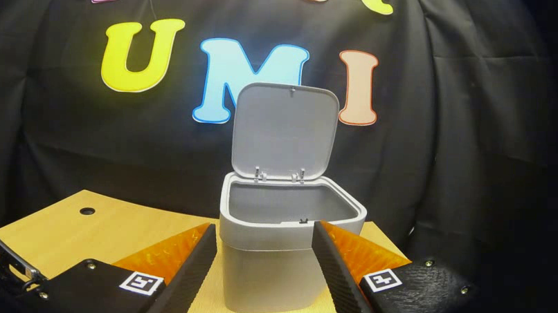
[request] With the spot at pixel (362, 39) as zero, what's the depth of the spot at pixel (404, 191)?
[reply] 14.6 cm
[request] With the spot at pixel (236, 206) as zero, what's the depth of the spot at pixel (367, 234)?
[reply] 24.9 cm
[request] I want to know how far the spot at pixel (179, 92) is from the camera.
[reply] 59.2 cm
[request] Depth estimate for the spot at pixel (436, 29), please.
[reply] 65.8 cm
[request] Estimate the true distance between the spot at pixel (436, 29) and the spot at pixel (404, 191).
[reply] 84.9 cm
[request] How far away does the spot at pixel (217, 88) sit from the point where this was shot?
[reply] 60.8 cm
